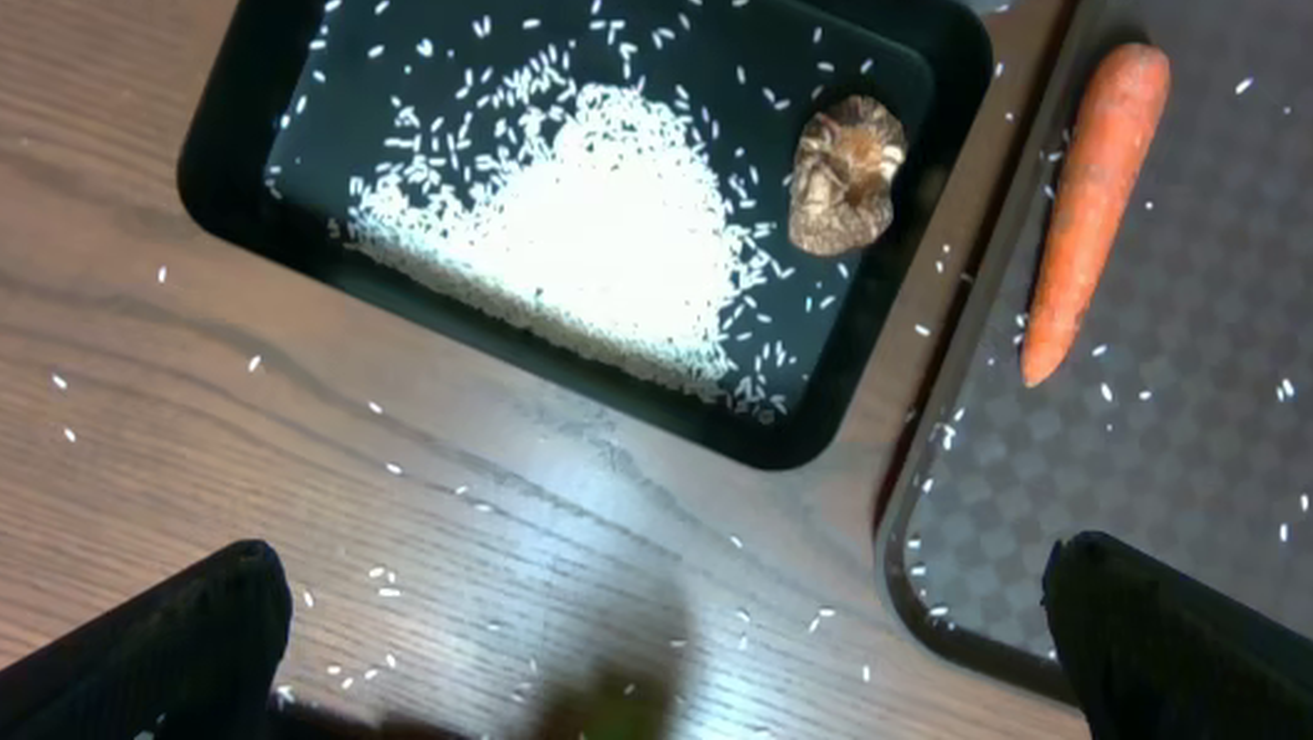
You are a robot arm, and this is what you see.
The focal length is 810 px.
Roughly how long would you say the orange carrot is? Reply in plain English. close to 137 mm
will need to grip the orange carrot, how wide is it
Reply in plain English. About 24 mm across.
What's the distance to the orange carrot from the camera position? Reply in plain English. 301 mm, roughly.
